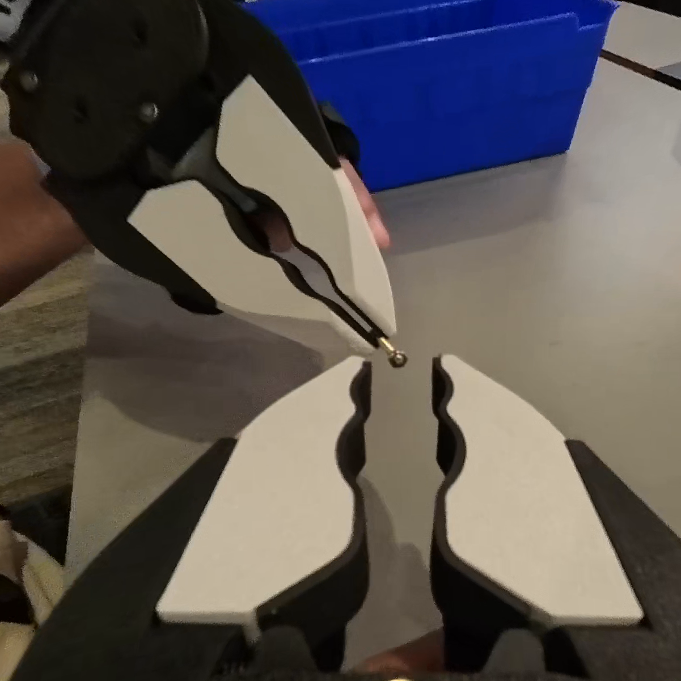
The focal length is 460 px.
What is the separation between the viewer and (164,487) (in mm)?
229

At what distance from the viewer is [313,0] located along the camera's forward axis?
48.3 centimetres

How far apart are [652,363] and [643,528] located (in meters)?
0.201

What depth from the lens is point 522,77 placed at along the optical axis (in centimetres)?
35.5

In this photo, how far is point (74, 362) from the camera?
1.513m

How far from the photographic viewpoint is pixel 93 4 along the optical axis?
0.170 meters

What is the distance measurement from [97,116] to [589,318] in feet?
0.817

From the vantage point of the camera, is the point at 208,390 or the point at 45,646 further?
the point at 208,390

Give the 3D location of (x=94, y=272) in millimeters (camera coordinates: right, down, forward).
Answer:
(-179, -46, 384)

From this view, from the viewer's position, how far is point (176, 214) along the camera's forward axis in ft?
0.549

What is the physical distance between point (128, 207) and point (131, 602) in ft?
0.456

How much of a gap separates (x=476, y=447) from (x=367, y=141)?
33.5 cm

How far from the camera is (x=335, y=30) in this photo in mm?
501

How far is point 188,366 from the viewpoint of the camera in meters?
0.290

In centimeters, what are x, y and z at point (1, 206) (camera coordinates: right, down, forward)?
(-18.2, -6.9, 29.3)

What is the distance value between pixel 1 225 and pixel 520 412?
12.29 inches

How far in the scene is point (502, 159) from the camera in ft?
1.322

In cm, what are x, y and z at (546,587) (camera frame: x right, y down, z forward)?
(3.0, 3.6, 5.8)

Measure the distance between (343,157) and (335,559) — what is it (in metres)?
0.164
